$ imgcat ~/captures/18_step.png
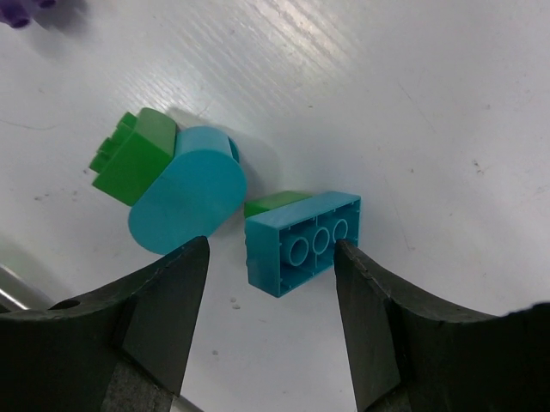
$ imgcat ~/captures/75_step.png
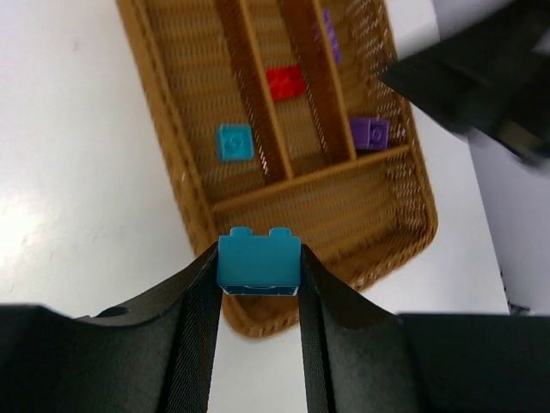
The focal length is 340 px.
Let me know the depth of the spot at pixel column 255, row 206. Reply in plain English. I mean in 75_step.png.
About 14.2 inches.
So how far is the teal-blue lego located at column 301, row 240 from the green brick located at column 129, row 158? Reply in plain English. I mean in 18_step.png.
Close to 3.2 inches.
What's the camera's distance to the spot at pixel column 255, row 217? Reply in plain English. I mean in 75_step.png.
Looks like 14.1 inches.
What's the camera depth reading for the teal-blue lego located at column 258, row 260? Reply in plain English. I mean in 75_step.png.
5.0 inches, roughly.
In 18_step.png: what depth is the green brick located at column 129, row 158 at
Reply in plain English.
Somewhere near 5.5 inches.
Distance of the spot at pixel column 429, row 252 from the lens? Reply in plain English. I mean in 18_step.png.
It's roughly 7.6 inches from the lens.
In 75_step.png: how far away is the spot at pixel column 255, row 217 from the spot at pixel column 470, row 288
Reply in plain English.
That's roughly 15.9 inches.
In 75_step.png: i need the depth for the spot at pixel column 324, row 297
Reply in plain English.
Its depth is about 3.4 inches.
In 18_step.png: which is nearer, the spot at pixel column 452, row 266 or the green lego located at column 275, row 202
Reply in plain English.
The green lego located at column 275, row 202 sits closer.
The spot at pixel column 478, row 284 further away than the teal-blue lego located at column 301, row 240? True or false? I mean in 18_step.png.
true
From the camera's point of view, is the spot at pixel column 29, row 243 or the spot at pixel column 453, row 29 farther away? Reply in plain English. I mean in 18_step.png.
It would be the spot at pixel column 29, row 243.
